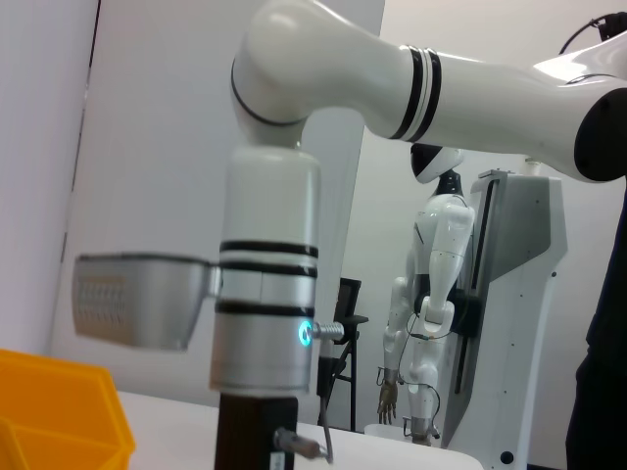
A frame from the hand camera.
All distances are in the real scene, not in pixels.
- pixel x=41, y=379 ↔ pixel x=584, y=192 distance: 9.1 ft
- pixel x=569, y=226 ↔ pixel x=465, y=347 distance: 3.8 ft
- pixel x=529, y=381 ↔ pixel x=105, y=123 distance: 5.4 ft
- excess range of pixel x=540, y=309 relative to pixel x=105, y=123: 3.6 ft
